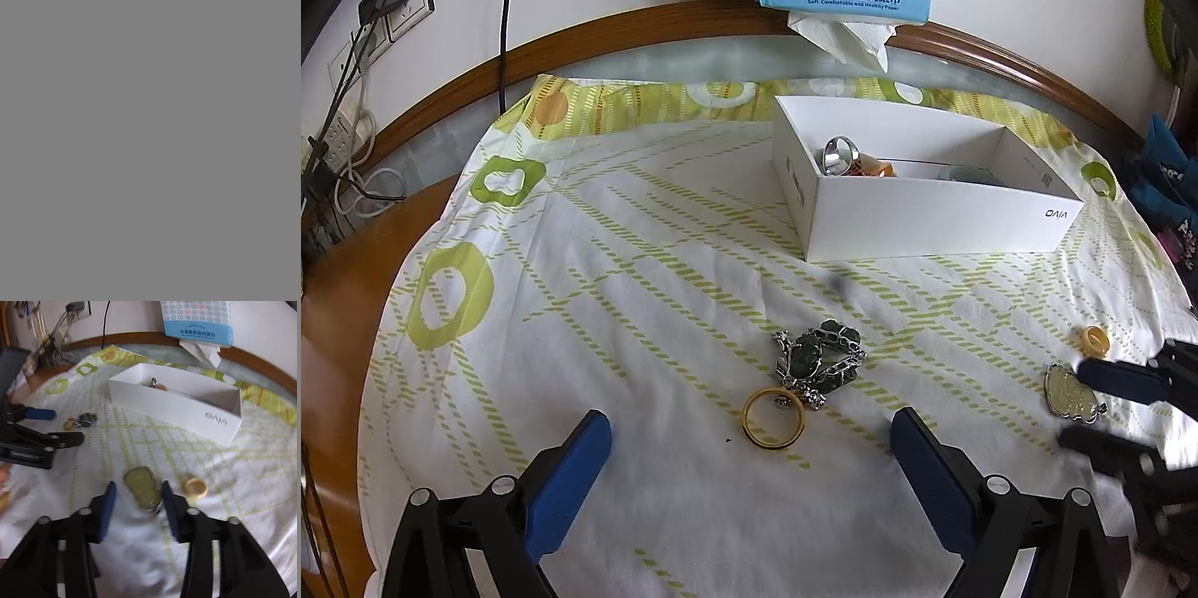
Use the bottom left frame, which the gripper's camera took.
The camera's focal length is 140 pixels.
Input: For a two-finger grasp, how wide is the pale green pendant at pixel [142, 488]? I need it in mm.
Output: approx. 24 mm
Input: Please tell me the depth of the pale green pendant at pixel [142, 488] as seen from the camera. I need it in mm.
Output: approx. 121 mm
